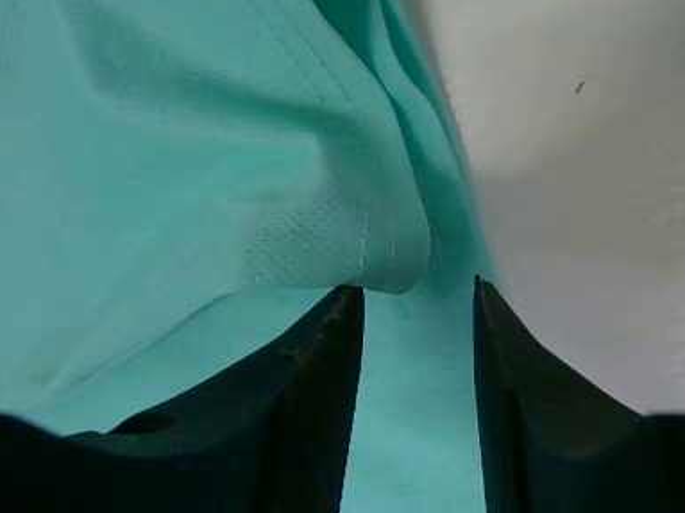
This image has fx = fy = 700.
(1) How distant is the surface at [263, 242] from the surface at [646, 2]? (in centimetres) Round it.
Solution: 10 cm
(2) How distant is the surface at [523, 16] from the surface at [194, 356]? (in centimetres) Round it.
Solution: 12 cm
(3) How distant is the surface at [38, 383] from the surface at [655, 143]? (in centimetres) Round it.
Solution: 17 cm
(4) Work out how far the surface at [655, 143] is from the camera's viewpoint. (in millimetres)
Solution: 144 mm
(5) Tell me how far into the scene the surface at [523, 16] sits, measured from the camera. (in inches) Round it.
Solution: 6 in
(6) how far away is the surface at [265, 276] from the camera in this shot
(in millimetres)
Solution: 156 mm
